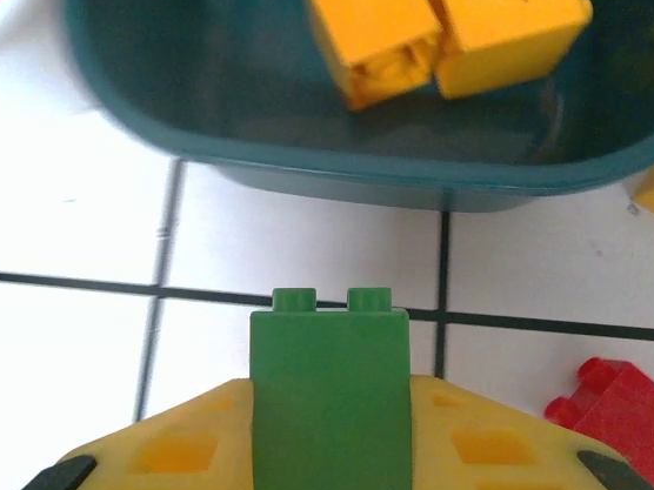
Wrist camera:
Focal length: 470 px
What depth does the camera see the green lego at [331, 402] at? 0.087 m
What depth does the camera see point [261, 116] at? 0.172 m
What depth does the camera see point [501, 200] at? 0.136 m
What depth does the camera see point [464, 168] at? 0.098 m
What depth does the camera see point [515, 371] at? 0.151 m
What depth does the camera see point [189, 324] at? 0.163 m
